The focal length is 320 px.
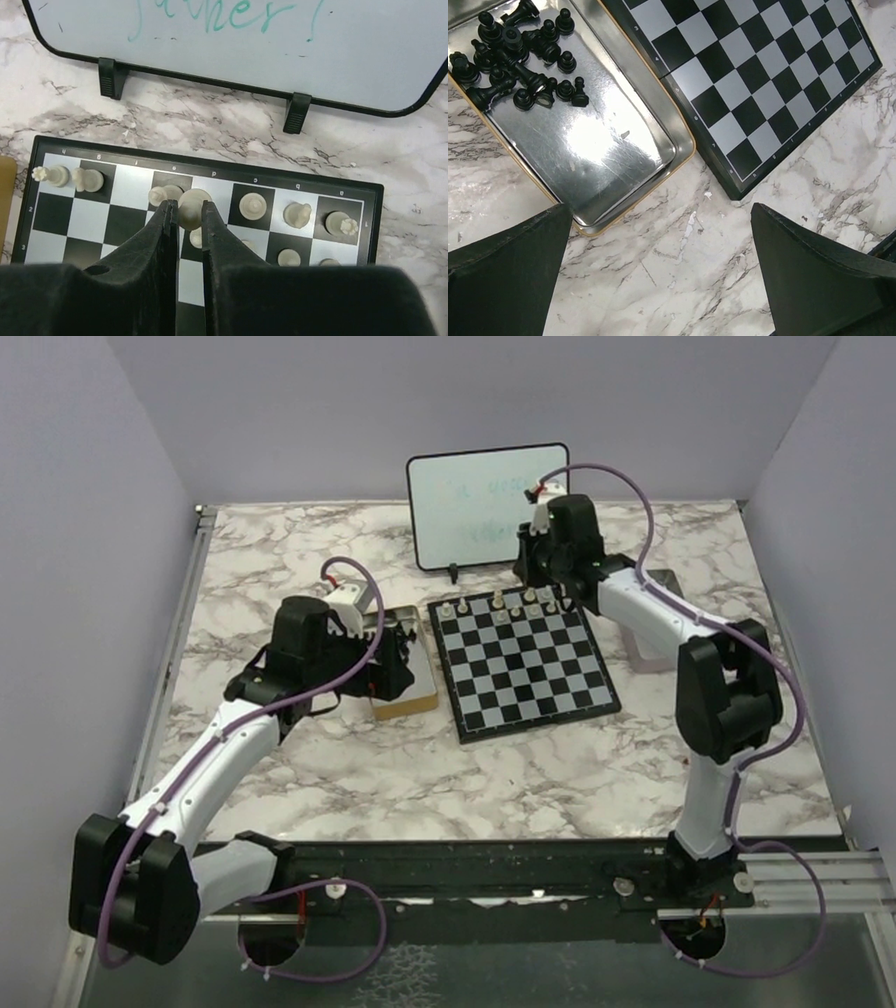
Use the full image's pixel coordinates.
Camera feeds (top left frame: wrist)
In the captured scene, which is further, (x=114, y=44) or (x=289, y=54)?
(x=114, y=44)

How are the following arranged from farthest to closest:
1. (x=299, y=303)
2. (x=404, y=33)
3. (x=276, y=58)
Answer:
(x=276, y=58)
(x=404, y=33)
(x=299, y=303)

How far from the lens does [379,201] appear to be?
0.788ft

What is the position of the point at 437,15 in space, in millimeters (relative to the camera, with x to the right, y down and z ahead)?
(120, -86, 186)

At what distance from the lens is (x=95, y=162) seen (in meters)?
0.26

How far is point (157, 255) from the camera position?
84mm

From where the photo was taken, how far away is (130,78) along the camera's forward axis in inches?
10.93

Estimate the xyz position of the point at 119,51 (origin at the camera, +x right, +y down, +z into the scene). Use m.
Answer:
(-0.082, -0.091, 0.245)

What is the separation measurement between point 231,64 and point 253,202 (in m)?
0.10

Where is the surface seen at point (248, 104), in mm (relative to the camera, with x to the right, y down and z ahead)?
(20, -53, 269)

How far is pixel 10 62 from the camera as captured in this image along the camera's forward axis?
287mm

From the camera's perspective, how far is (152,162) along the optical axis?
252mm

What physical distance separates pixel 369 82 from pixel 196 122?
13.2 centimetres

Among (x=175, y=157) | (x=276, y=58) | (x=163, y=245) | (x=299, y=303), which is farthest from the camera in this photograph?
(x=175, y=157)

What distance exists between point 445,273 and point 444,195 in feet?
0.19

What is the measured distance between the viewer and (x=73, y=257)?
0.25 metres

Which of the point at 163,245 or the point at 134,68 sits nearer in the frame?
the point at 163,245

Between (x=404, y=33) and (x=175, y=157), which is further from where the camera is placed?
(x=175, y=157)

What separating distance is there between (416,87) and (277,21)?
10.2 centimetres

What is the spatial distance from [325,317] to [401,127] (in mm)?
267

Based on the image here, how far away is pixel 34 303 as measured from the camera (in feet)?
0.10

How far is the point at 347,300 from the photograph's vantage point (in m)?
0.03
